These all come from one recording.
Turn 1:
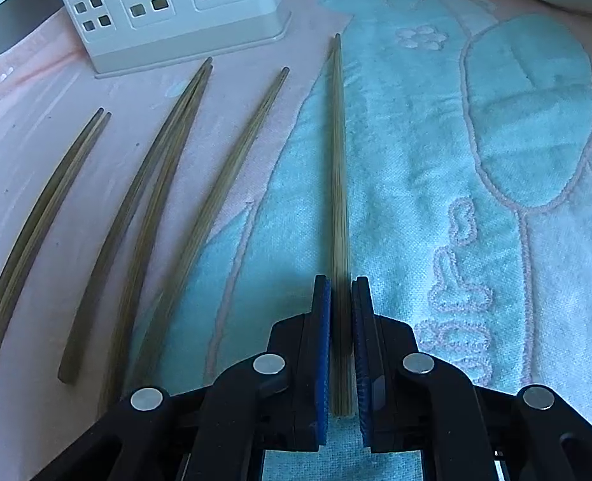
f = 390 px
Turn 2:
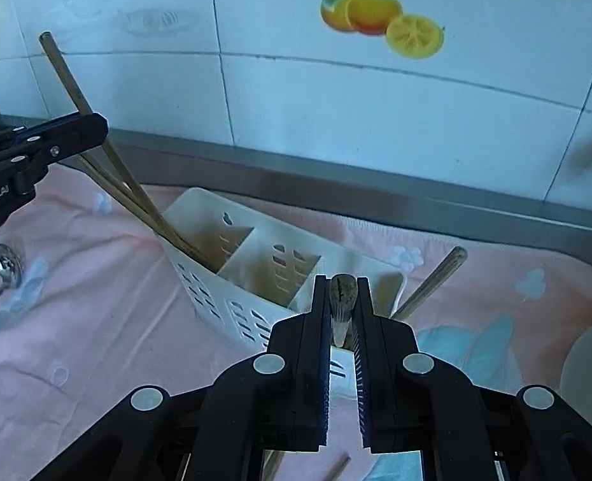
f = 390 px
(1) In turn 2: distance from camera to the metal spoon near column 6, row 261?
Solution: 0.426 m
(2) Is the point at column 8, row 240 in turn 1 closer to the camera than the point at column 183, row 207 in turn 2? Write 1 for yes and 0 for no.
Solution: 1
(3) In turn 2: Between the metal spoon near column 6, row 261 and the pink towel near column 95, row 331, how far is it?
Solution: 0.180 m
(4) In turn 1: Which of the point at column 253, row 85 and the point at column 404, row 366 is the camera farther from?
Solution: The point at column 253, row 85
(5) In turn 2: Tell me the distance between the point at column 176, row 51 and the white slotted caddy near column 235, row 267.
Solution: 0.219 m
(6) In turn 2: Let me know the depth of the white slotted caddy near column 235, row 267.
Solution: 0.310 m
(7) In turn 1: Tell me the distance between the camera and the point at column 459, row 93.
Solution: 0.183 m
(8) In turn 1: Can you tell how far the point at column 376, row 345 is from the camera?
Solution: 0.083 m
